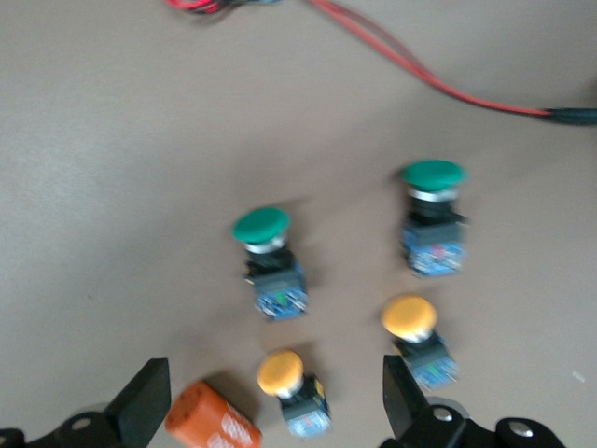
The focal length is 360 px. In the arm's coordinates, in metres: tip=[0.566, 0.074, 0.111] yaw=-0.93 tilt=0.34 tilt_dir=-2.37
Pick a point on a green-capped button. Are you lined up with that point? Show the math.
Green-capped button: pixel (259, 226)
Where the gripper would land: (279, 261)
Gap right in the picture ≈ -0.013 m
Gap up in the picture ≈ 0.026 m
Picture right, in the arm's axes = (cos(yaw), sin(yaw)) = (cos(-0.93), sin(-0.93)) = (0.598, -0.802)
Picture up, in the arm's axes = (-sin(yaw), cos(yaw)) = (0.802, 0.598)
Move = gap right · picture right + gap up · picture up = -0.013 · (0.598, -0.802) + 0.026 · (0.802, 0.598) = (0.013, 0.026) m
New position = tip + move = (0.566, 0.074) + (0.013, 0.026) = (0.579, 0.100) m
Distance to move = √(0.013² + 0.026²) = 0.029 m
Lined up (within 0.02 m)? 0.029 ≥ 0.02, so no
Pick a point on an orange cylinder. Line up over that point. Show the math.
Orange cylinder: pixel (201, 419)
Where the gripper would land: (279, 261)
Gap right in the picture ≈ -0.070 m
Gap up in the picture ≈ -0.139 m
Picture right, in the arm's axes = (cos(yaw), sin(yaw)) = (cos(-0.93), sin(-0.93)) = (0.598, -0.802)
Picture up, in the arm's axes = (-sin(yaw), cos(yaw)) = (0.802, 0.598)
Move = gap right · picture right + gap up · picture up = -0.070 · (0.598, -0.802) + (-0.139) · (0.802, 0.598) = (-0.153, -0.027) m
New position = tip + move = (0.566, 0.074) + (-0.153, -0.027) = (0.413, 0.047) m
Distance to move = √((-0.153)² + (-0.027)²) = 0.155 m
Lined up before moving (within 0.02 m)? 0.155 ≥ 0.02, so no
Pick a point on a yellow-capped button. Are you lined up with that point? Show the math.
Yellow-capped button: pixel (281, 371)
Where the gripper would land: (279, 261)
Gap right in the picture ≈ -0.004 m
Gap up in the picture ≈ -0.103 m
Picture right, in the arm's axes = (cos(yaw), sin(yaw)) = (cos(-0.93), sin(-0.93)) = (0.598, -0.802)
Picture up, in the arm's axes = (-sin(yaw), cos(yaw)) = (0.802, 0.598)
Move = gap right · picture right + gap up · picture up = -0.004 · (0.598, -0.802) + (-0.103) · (0.802, 0.598) = (-0.085, -0.058) m
New position = tip + move = (0.566, 0.074) + (-0.085, -0.058) = (0.481, 0.016) m
Distance to move = √((-0.085)² + (-0.058)²) = 0.103 m
Lined up (within 0.02 m)? 0.103 ≥ 0.02, so no
